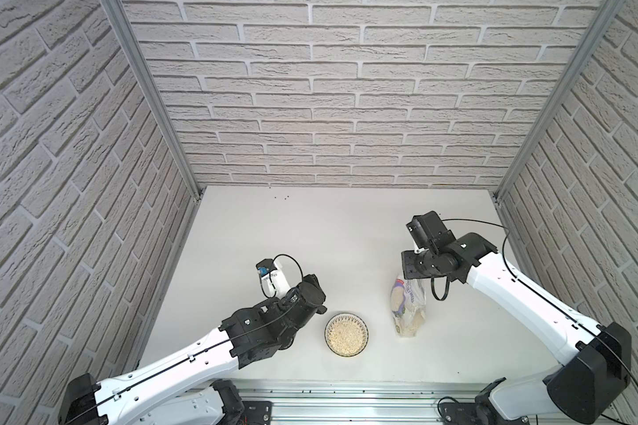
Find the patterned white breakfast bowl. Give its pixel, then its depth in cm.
(346, 334), 82.7 cm
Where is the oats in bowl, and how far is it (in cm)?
(346, 335), 82.7 cm
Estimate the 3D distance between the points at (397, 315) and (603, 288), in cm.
50.7
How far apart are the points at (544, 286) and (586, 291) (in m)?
0.171
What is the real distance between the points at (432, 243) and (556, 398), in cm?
29.4
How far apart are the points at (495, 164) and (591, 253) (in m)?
0.451
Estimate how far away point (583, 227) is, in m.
0.850
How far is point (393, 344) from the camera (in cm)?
87.5
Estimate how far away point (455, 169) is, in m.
1.184
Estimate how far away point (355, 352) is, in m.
0.809
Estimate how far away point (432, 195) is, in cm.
123.9
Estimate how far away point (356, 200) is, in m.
1.224
